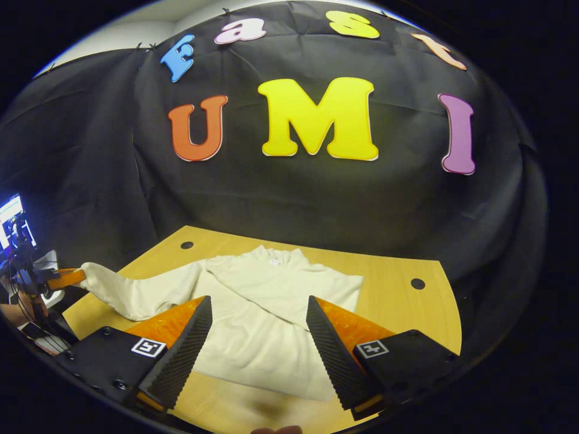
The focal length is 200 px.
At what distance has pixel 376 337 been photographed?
0.080 m

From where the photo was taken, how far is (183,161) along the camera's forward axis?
71.1 cm

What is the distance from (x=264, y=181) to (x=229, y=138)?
220 millimetres

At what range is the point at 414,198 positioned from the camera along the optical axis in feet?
1.691

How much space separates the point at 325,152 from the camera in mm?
544

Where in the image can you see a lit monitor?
(1,231)

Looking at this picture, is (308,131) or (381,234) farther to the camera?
(381,234)

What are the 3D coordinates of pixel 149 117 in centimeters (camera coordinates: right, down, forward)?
(-65.7, -57.2, 63.9)

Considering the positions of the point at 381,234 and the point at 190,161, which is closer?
the point at 381,234

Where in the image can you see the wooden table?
[403, 312]

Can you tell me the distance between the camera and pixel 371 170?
0.527m

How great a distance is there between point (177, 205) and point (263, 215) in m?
0.465

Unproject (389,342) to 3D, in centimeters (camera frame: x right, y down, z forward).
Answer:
(5.4, 6.9, 6.7)

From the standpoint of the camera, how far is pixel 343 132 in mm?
500

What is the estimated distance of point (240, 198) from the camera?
2.324 ft

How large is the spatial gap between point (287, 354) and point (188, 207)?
2.605 ft

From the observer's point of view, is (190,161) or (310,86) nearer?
(310,86)

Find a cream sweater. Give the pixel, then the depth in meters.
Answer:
(259,344), 0.305 meters

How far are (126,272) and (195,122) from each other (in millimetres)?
711

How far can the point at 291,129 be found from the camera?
1.780ft
